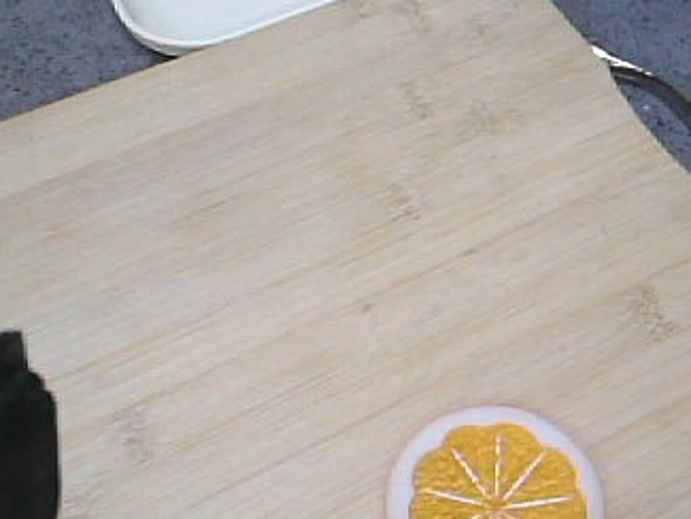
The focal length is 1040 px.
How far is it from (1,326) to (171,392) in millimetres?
60

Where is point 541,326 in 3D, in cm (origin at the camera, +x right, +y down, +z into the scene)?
(5.9, 2.0, 31.4)

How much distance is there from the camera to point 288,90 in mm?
378

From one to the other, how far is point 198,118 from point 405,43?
0.266ft

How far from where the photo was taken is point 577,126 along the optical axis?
0.357 m

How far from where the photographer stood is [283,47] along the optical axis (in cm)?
39.1

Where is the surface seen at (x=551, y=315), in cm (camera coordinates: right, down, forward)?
(6.3, 1.7, 31.6)

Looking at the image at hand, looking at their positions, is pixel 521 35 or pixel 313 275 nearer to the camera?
pixel 313 275

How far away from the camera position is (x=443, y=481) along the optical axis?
0.287 meters

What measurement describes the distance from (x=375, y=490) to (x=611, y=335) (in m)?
0.084

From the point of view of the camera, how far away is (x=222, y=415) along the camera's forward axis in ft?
1.014

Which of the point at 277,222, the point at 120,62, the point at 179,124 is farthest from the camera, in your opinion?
the point at 120,62

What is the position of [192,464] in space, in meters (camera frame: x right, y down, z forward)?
(-0.042, 0.057, 0.301)

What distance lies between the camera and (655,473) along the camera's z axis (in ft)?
0.935

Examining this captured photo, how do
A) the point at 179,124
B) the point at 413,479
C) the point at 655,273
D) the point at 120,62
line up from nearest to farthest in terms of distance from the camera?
the point at 413,479
the point at 655,273
the point at 179,124
the point at 120,62

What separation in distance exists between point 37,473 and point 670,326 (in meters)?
0.242

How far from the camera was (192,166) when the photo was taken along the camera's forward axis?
0.362 m

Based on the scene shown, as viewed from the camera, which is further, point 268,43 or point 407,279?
point 268,43

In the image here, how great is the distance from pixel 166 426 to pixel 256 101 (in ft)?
0.414

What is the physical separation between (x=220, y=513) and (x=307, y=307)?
0.220 feet

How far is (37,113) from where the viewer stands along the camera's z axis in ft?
1.253

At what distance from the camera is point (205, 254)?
34.1 centimetres

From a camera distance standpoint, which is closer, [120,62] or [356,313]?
[356,313]
